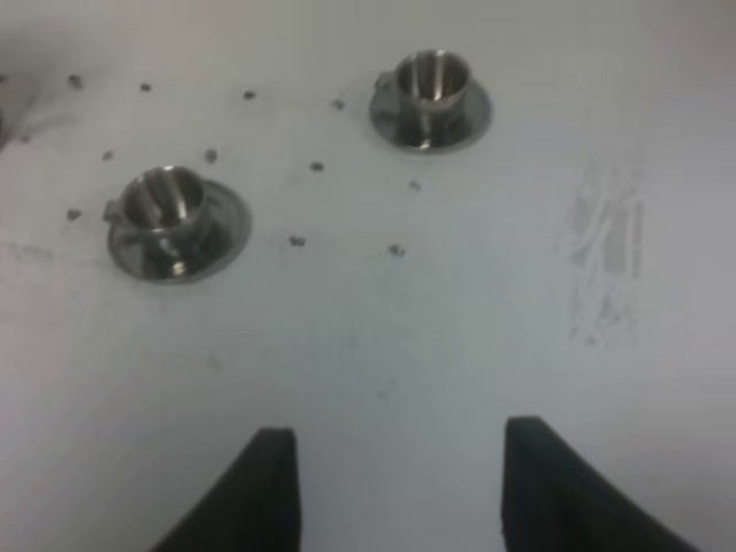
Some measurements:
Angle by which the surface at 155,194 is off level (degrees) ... 46
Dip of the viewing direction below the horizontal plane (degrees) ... 53
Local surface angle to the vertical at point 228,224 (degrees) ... 64
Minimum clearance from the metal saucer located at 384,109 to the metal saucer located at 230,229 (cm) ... 12.1
